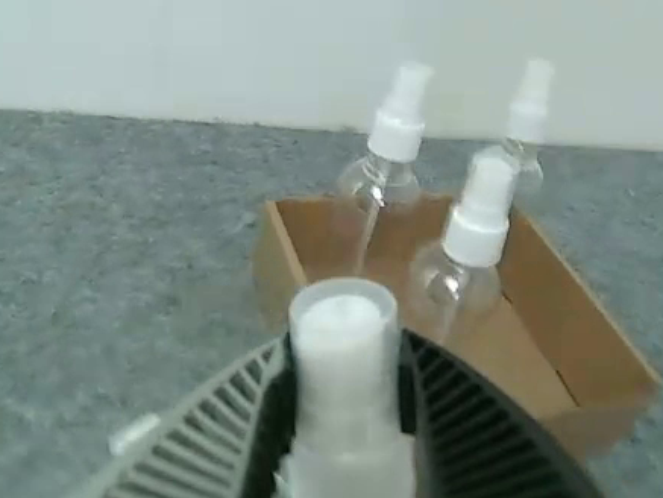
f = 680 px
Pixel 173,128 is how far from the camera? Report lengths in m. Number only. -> 0.463
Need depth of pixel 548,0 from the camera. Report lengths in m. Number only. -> 0.487
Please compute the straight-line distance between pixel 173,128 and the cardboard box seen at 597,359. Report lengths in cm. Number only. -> 30.2
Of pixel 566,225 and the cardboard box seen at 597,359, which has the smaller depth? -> cardboard box seen at 597,359
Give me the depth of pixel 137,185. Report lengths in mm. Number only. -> 414
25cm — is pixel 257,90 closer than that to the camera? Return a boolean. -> False
